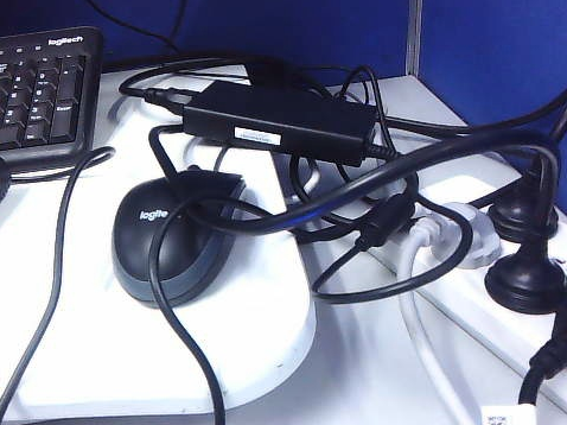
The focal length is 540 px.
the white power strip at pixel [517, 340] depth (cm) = 26
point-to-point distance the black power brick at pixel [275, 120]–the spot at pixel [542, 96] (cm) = 19
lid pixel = No lid visible
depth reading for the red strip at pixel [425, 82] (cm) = Can't see any red strip
